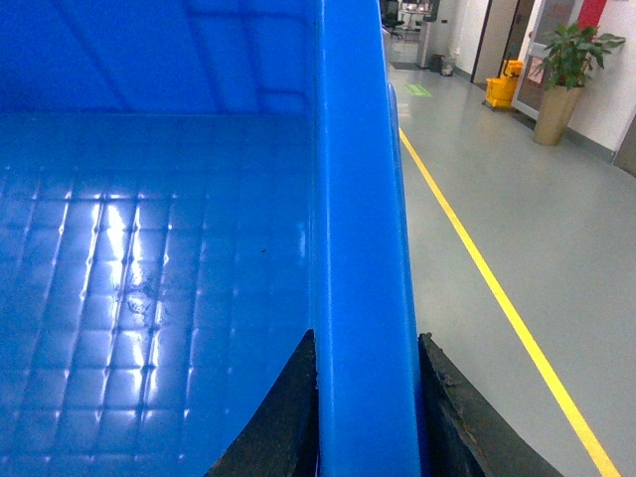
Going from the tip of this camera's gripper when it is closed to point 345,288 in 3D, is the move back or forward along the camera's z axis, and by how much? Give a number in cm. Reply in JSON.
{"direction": "back", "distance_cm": 2.6}

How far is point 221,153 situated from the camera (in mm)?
270

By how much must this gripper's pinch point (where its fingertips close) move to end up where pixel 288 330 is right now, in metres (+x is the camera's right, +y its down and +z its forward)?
(-0.030, 0.024, 0.123)

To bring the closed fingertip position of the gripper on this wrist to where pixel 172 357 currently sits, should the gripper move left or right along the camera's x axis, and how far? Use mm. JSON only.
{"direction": "left", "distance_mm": 94}

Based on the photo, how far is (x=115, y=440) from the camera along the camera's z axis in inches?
8.10

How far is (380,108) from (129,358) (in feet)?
0.665

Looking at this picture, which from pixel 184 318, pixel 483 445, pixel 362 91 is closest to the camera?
pixel 483 445

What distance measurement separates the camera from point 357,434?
67mm

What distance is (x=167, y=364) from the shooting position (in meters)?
0.221

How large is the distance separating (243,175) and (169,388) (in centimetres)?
13.6

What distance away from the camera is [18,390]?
0.214 m

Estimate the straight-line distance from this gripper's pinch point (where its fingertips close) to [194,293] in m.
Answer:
0.160

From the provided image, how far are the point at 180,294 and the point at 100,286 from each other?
0.049 m

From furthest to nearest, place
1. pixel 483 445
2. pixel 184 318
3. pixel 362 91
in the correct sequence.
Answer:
pixel 184 318, pixel 362 91, pixel 483 445

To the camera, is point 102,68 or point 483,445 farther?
point 102,68

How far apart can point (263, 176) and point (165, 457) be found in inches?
6.70

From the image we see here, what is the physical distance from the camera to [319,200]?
3.33 inches

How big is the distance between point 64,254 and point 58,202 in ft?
0.127

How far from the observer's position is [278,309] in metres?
0.230

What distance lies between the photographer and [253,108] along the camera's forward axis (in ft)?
0.903

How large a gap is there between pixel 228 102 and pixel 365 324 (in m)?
0.237

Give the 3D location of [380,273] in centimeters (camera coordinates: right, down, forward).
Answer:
(1.0, 0.5, 7.7)

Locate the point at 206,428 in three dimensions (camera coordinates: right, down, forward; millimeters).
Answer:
(-61, 94, 205)

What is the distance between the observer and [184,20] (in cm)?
20.9

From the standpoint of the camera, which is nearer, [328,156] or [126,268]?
[328,156]

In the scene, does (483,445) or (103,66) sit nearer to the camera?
(483,445)

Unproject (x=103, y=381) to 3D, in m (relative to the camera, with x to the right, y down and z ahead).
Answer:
(-0.121, 0.074, 0.218)
